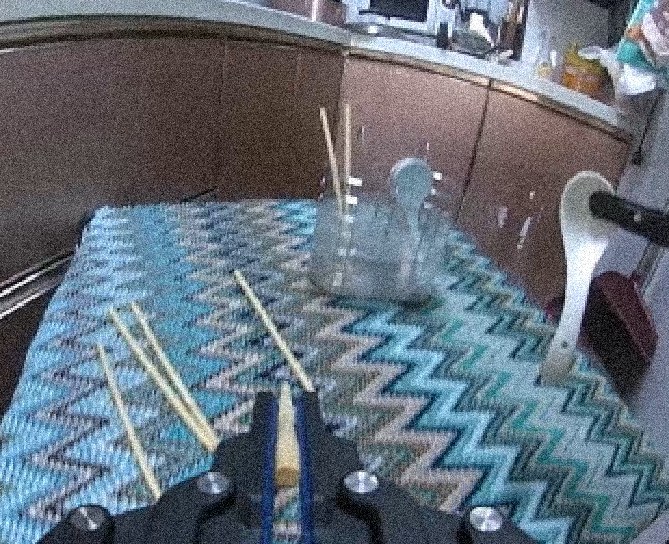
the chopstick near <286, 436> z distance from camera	98 millimetres
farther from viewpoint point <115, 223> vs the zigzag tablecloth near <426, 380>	point <115, 223>
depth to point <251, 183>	938 millimetres
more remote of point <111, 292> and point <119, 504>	point <111, 292>
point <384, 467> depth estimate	266 millimetres
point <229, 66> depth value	699 millimetres
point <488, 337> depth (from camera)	431 millimetres
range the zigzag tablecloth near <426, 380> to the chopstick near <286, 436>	279 millimetres
